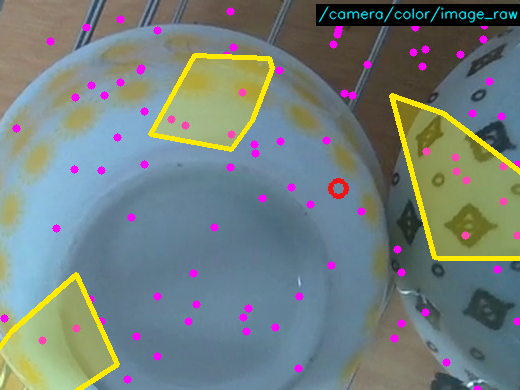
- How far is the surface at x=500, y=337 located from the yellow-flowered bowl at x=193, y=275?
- 67 mm
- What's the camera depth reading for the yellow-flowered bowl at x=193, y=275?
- 115 mm
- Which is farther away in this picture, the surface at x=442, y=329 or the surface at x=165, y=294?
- The surface at x=442, y=329
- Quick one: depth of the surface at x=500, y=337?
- 128 mm
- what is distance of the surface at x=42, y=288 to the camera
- 113 mm
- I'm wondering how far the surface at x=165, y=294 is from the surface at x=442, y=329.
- 72 mm
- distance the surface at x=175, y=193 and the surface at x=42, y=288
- 34 mm
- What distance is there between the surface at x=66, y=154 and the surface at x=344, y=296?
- 68 mm
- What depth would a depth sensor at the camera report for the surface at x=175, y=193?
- 113 mm
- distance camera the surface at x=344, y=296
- 129 mm
